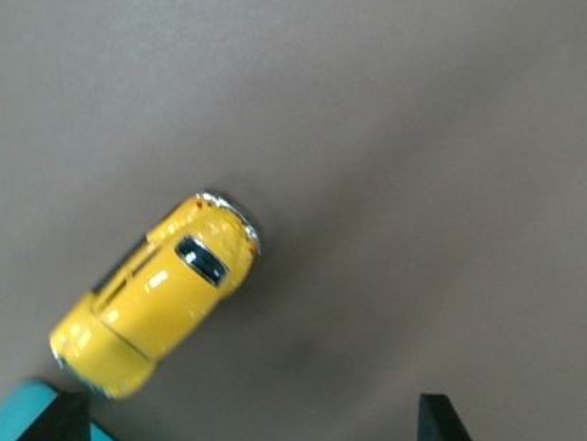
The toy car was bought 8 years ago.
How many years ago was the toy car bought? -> The toy car was bought 8 years ago.
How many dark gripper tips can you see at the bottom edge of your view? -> I can see two dark gripper tips.
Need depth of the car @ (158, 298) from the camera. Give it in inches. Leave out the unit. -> 9.3
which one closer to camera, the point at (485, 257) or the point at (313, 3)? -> point at (313, 3)
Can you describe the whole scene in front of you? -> A shiny yellow toy car with a rounded body and silver bumpers sits on a plain grey surface, with soft shadows stretching beside it. Part of a teal object shows in the bottom left corner, and the dark tips of my gripper poke in at the bottom edge.
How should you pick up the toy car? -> I should grip it gently across its sides, keeping clear of the bumpers so I don't scratch or bend them.
